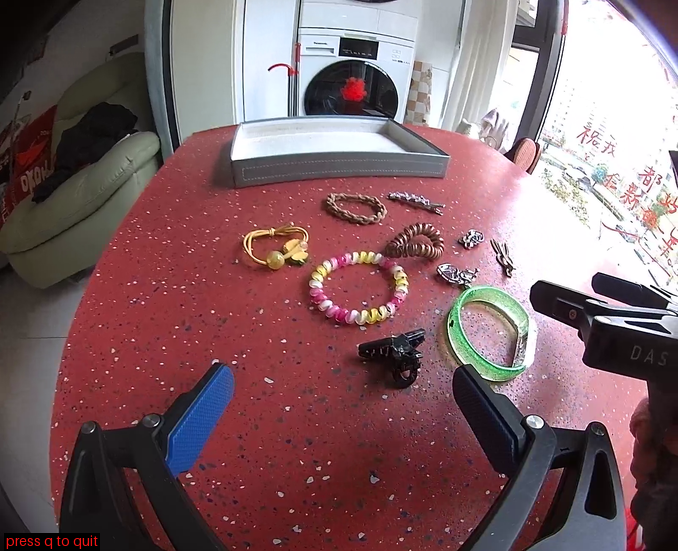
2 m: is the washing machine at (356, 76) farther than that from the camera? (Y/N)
N
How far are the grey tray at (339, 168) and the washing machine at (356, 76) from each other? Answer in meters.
1.156 m or so.
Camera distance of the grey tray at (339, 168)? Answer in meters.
0.289 m.
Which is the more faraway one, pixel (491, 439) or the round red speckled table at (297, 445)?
The round red speckled table at (297, 445).
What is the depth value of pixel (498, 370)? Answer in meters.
Somewhere near 0.136 m.
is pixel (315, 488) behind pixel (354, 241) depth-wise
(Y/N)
N
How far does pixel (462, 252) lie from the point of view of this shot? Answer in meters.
I'd estimate 0.228 m.
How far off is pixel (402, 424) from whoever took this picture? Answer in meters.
That's 0.128 m.
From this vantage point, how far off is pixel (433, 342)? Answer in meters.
0.164 m.
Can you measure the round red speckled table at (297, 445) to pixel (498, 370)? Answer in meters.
That's roughly 0.125 m.
